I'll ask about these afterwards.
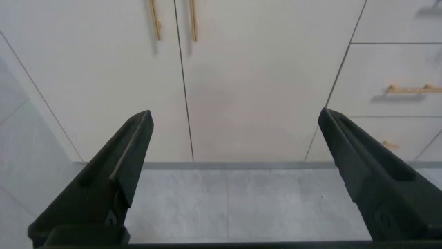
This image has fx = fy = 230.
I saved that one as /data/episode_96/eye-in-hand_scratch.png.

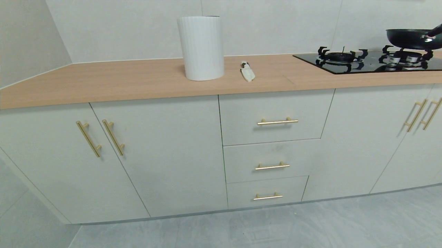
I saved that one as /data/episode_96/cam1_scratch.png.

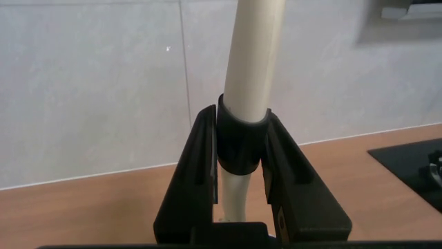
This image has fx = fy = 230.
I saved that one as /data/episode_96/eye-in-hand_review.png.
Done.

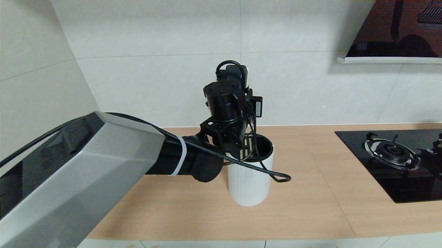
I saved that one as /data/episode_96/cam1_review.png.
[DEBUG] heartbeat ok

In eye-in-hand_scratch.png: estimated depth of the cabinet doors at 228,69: 55.5 cm
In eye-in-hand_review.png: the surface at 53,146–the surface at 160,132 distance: 23.3 cm
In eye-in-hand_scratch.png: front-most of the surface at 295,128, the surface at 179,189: The surface at 295,128
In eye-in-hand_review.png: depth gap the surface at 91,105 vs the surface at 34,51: 7.3 cm
